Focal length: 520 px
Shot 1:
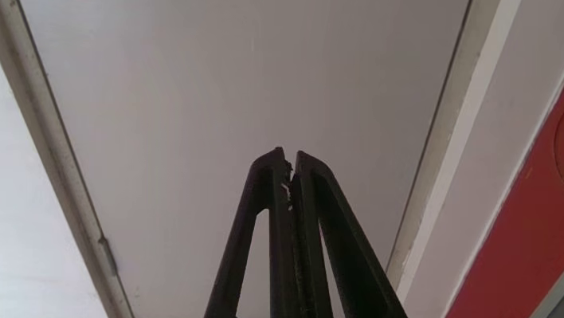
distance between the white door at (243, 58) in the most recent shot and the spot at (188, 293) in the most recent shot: 47.4 centimetres
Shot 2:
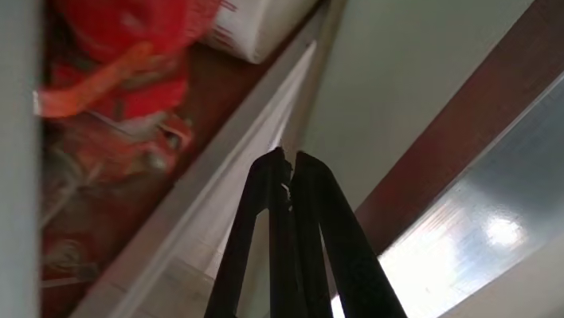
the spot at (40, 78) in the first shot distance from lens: 57.4 centimetres
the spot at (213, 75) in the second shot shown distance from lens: 54.7 centimetres
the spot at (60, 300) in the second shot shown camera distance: 33.8 centimetres
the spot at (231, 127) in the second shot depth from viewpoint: 51.4 centimetres
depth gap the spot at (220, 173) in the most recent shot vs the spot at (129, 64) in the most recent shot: 19.7 centimetres
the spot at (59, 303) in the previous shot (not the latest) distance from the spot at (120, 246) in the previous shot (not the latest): 16.8 centimetres
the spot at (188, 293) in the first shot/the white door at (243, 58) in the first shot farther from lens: The spot at (188, 293) in the first shot
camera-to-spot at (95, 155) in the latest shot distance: 38.1 centimetres
